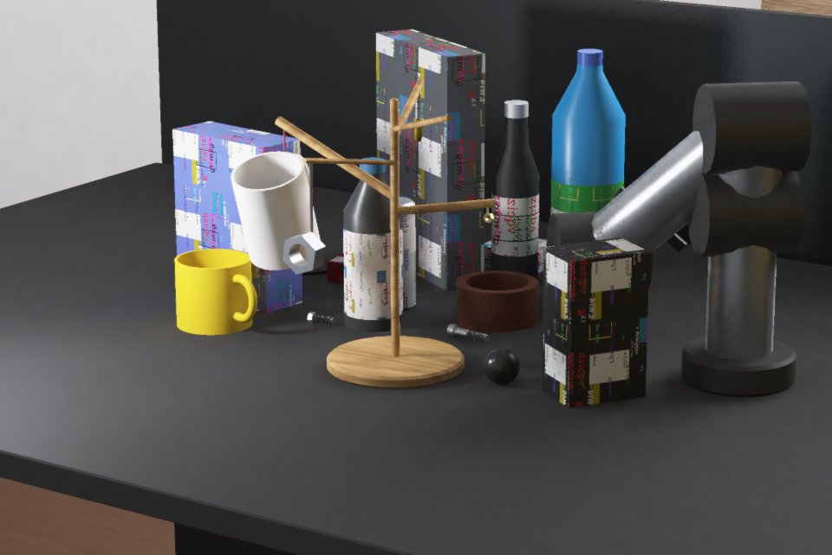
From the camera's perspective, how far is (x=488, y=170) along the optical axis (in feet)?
10.403

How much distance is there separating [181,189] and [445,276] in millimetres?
347

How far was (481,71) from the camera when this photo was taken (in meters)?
2.714

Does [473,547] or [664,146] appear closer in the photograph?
[473,547]

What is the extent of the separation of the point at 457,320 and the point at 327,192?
0.688 metres

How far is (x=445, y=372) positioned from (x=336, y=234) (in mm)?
655

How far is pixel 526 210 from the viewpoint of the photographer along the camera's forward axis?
2763 mm

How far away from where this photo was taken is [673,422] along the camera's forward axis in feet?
7.539

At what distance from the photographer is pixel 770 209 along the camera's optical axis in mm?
2335

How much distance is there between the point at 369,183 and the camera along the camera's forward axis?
2428 mm

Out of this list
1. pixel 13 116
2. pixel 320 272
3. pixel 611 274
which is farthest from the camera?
pixel 13 116

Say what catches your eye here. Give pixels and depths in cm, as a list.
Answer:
- nut (295,256): 235.8 cm

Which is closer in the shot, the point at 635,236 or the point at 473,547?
the point at 473,547

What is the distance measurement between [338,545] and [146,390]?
468mm

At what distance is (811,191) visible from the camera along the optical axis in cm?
290.3

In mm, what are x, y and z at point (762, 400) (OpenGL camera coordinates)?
(371, -132, -2366)

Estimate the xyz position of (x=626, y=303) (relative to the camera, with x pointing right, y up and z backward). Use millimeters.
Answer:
(223, -27, -2337)

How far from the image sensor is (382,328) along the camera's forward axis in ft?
8.548
